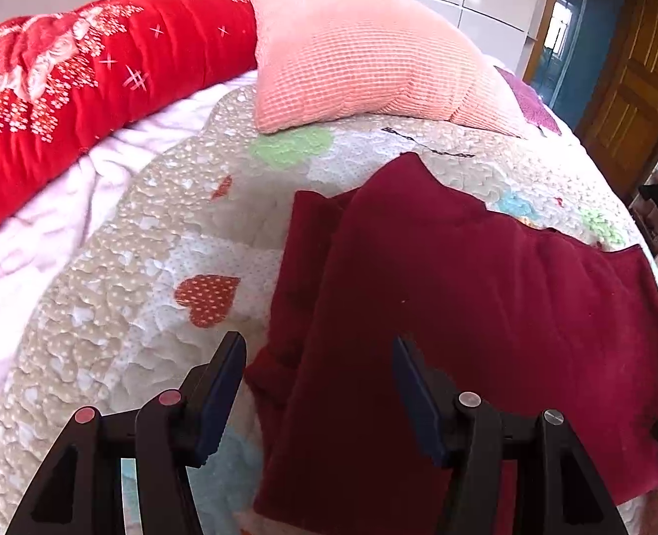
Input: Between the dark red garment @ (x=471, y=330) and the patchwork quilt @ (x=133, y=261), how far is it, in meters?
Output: approx. 0.231 m
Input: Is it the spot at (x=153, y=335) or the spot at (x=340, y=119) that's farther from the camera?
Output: the spot at (x=340, y=119)
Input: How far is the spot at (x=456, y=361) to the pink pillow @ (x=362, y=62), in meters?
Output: approx. 0.298 m
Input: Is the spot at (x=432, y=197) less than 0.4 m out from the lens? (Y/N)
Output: Y
